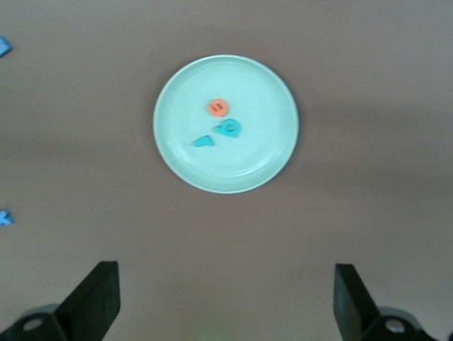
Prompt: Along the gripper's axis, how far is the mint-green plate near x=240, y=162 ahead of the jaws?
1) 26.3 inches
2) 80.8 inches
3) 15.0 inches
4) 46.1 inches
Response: 3)

